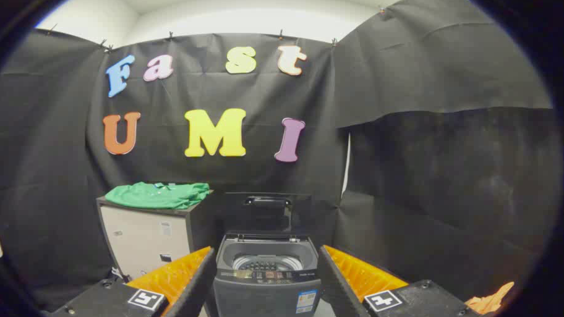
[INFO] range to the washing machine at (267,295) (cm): 46
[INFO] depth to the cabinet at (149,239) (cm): 47
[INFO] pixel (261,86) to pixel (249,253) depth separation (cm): 39
